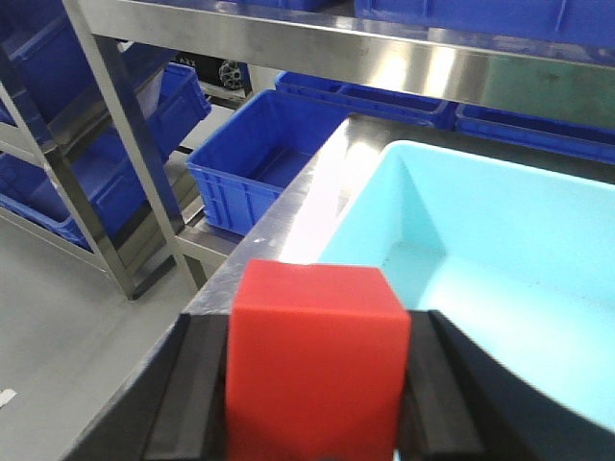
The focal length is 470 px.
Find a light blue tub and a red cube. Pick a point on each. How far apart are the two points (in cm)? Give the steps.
Light blue tub: at (499, 240), depth ≈ 36.3 cm
Red cube: at (314, 361), depth ≈ 8.9 cm
Difference in the image plane ≈ 14.4 cm
Depth difference = 36.3 − 8.9 = 27.4 cm
Total distance = √(difference in the image plane² + depth difference²) = √(14.4² + 27.4²) = 31.0 cm
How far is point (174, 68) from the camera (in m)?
1.451
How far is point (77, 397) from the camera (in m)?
1.180
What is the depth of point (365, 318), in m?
0.088
